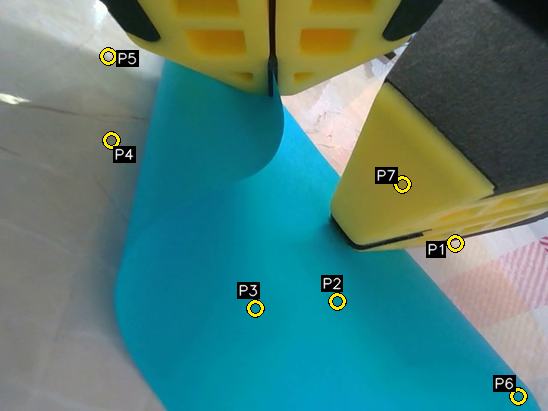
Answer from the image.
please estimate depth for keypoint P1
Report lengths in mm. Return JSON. {"result_mm": 186}
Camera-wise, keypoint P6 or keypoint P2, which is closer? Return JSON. {"result": "keypoint P2"}
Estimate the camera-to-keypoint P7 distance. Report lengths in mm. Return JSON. {"result_mm": 81}
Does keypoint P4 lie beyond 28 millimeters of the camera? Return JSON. {"result": true}
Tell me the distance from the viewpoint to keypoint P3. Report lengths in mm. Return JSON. {"result_mm": 67}
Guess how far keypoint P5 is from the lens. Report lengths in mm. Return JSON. {"result_mm": 81}
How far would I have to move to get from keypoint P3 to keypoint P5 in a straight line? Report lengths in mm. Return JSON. {"result_mm": 69}
